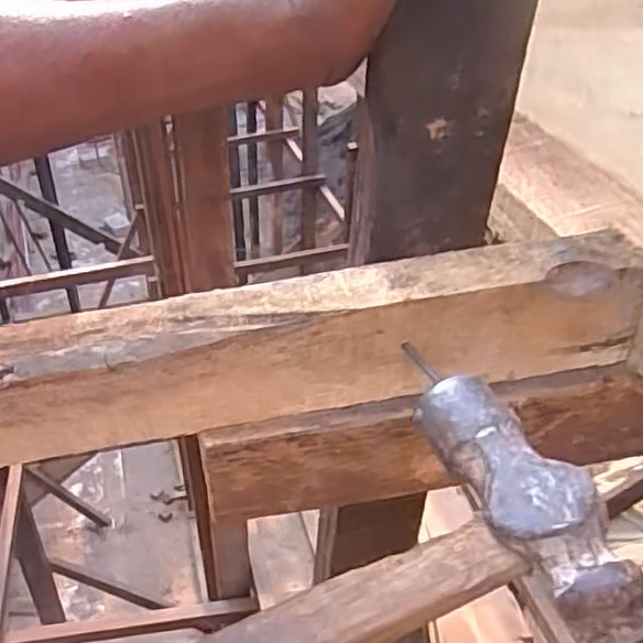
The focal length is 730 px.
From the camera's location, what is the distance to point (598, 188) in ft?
1.60

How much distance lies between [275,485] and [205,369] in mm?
81

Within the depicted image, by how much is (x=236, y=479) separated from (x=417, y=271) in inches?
5.38

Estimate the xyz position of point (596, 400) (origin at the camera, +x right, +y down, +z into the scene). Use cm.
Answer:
(13.7, 4.3, 39.7)

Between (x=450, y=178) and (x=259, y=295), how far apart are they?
103 mm

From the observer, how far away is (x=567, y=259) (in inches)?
14.95

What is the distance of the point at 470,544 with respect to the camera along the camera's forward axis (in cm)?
25.3

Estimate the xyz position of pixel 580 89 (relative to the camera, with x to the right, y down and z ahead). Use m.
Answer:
(0.157, -0.141, 0.516)

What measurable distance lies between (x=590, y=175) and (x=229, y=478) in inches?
11.83

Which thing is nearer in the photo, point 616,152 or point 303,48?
point 303,48

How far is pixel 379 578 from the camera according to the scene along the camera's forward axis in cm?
25.4

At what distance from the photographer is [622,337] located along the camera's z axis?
395 millimetres

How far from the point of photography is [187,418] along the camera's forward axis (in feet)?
1.16

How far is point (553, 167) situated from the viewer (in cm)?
51.4

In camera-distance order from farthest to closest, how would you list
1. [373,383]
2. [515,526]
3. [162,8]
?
[373,383]
[162,8]
[515,526]

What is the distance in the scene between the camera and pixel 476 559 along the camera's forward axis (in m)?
0.25

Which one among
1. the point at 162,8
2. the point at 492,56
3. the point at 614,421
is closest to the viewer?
the point at 162,8

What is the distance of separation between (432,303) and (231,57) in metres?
0.14

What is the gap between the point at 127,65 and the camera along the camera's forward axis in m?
0.30

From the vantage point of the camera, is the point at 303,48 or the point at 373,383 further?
the point at 373,383

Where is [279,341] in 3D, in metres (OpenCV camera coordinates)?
(-0.021, 0.011, 0.342)

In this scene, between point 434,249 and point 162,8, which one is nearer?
point 162,8

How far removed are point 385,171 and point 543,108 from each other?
0.24 m
